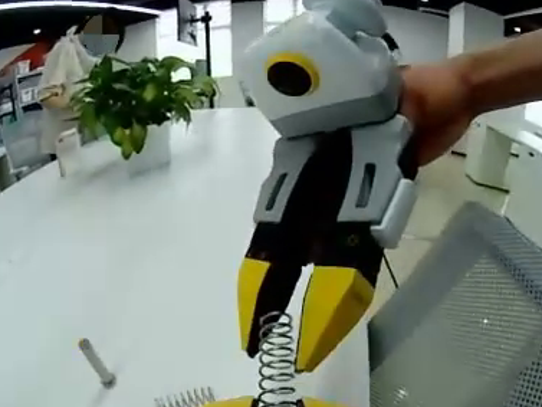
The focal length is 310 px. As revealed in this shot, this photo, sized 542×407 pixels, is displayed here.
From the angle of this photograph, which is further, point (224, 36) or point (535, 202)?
point (224, 36)

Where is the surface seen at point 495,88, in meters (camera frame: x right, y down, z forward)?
(0.165, -0.097, 0.173)

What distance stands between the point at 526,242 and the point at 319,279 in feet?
0.548

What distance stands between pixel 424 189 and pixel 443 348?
2.936 metres

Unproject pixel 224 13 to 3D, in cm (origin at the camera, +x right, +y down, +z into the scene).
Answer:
(-88.2, -366.0, 493.9)

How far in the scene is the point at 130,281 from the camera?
0.362m

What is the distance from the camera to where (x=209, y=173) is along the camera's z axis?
28.76 inches

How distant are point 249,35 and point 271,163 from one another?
525.9 centimetres

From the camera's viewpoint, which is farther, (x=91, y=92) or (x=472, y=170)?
(x=472, y=170)

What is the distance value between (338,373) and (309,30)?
0.860 ft

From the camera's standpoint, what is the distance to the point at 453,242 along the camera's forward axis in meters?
0.230

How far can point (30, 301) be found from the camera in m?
0.319

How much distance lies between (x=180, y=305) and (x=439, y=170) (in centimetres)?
378.5

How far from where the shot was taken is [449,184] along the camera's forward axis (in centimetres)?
293.9

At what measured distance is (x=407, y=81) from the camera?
17.7 cm

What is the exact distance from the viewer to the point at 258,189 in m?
0.625

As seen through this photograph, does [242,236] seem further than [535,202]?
No

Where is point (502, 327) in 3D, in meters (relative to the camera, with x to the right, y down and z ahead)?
(0.171, 0.082, 0.161)

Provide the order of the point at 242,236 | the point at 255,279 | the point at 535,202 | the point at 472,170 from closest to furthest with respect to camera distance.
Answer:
the point at 255,279 → the point at 242,236 → the point at 535,202 → the point at 472,170

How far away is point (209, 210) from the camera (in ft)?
1.781

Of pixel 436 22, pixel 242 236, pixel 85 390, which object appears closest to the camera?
pixel 85 390

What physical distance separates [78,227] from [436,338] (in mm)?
601

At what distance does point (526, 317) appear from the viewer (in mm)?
144
